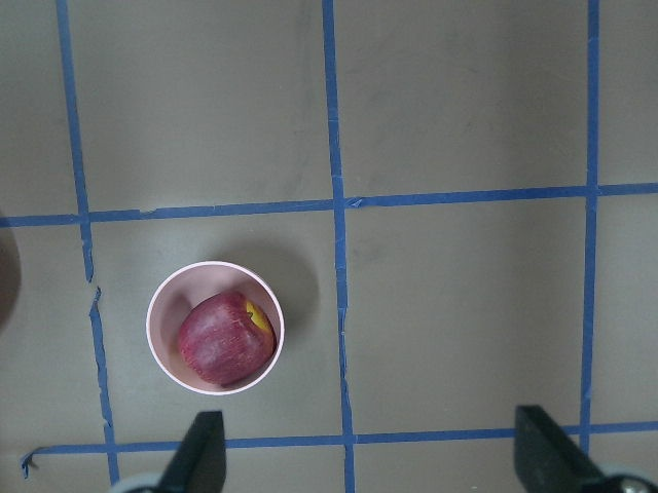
Q: Which object has the smaller footprint in reality, the apple or the bowl at (197, 281)?
A: apple
Q: Does the bowl at (197, 281) have to shift right or left so it's in the horizontal middle of the photo?
A: right
Q: Express, in the camera's frame, the shift needed to bring the bowl at (197, 281) to the location of the apple at (227, 339): left/right, up/down, forward/back. In millimetres, please. Count right and down and forward as positive.
A: (39, 45, -51)
